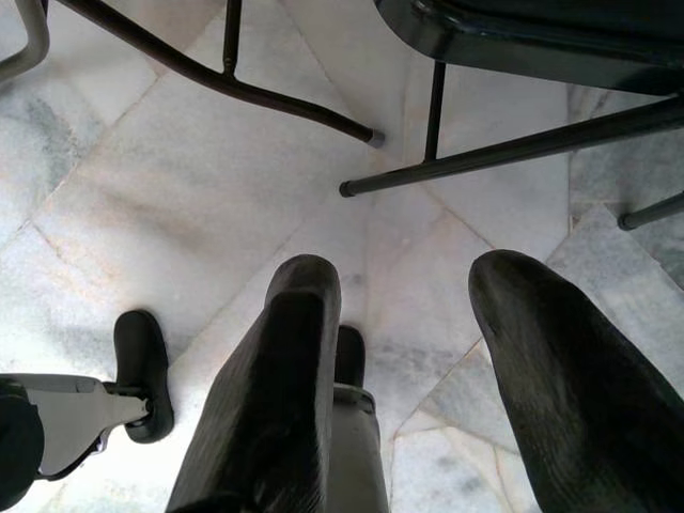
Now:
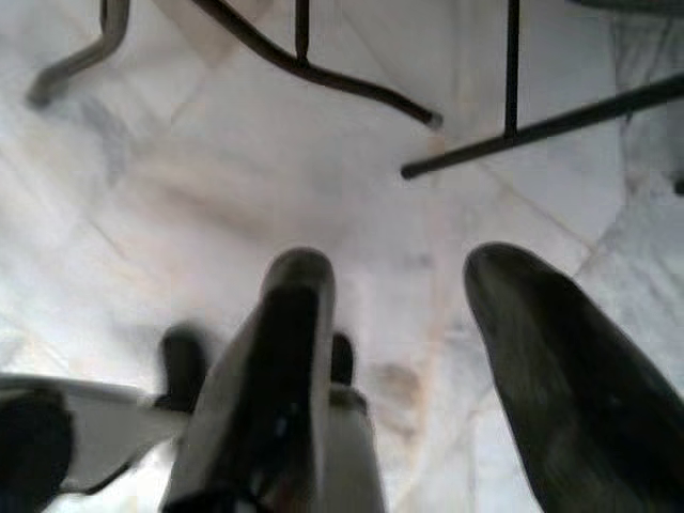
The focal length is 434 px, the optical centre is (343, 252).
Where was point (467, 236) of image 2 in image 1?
[402, 257]
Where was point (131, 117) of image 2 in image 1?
[77, 119]
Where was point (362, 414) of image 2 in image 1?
on the gripper
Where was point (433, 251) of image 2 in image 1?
[368, 271]
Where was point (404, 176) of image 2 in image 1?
[343, 194]
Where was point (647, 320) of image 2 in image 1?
hidden
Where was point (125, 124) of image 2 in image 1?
[70, 127]
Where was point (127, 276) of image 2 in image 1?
[65, 278]
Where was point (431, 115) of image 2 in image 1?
[371, 135]
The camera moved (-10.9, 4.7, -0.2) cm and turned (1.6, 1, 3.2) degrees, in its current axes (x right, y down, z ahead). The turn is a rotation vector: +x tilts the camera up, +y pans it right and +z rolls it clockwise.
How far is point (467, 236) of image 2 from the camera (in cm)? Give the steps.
Same point in image 1: (402, 257)
Lens distortion: small
With the camera's turn undone = (402, 257) rotated by (-1.6, -1, -3.2) degrees = (395, 266)
Parallax in x = 395 − 467 = -72 px
Pixels from centre = 395 − 343 = 52 px
Depth = (focal length × move right − pixels from centre × move ahead) ÷ parallax = (434 × (-10.9) − 52 × (-0.2)) ÷ (-72) = (-4730.6 − (-10.4)) ÷ (-72) = -4720.2 ÷ (-72) = 65.6 cm
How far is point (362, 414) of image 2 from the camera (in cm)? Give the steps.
Same point in image 1: it moves with the camera, so can't triangulate
Estimated depth ≈ 26.8 cm
